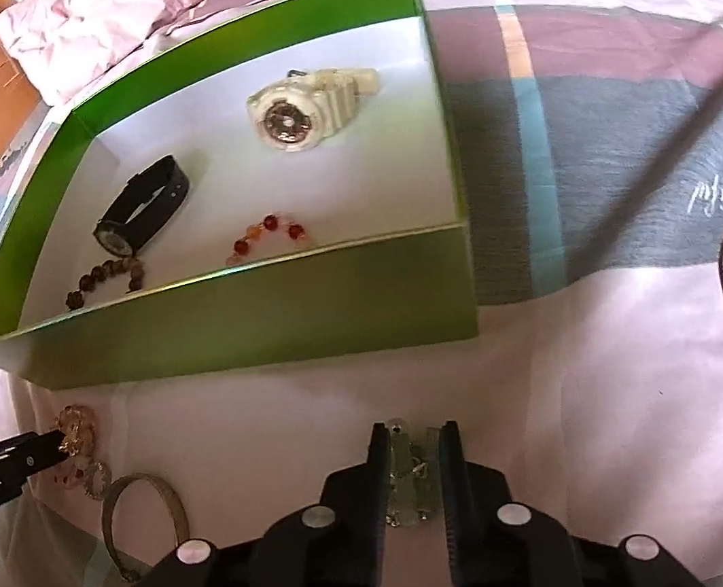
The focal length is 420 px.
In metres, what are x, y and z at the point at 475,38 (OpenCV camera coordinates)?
(0.076, -0.190, 0.260)

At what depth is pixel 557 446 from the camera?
131mm

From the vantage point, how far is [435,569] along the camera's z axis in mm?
124

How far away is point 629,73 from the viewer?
0.679 ft

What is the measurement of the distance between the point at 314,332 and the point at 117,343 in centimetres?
8.6

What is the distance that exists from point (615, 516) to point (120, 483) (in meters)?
0.23

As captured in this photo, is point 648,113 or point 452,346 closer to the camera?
point 452,346

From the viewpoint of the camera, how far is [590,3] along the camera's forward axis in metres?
0.26

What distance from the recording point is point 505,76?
0.751ft

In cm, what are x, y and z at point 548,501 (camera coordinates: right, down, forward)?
(6.4, 7.3, 12.3)

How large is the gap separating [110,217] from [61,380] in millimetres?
110

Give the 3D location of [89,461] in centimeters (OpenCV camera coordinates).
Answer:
(-16.0, 9.0, 18.9)

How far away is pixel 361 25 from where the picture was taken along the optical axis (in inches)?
9.07

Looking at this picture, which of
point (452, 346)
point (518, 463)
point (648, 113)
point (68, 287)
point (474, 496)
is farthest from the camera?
point (68, 287)

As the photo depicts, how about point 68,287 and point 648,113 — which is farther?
point 68,287

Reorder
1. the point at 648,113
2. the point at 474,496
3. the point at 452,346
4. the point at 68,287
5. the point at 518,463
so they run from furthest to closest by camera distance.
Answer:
the point at 68,287, the point at 648,113, the point at 452,346, the point at 518,463, the point at 474,496

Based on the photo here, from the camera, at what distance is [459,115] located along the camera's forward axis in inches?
8.68

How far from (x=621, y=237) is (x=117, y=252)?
0.28m

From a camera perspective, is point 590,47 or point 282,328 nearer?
point 282,328

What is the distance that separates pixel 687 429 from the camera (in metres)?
0.12

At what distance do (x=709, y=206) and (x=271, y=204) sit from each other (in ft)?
0.76

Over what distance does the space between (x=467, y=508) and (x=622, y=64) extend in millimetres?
288

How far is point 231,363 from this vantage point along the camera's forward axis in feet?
0.58
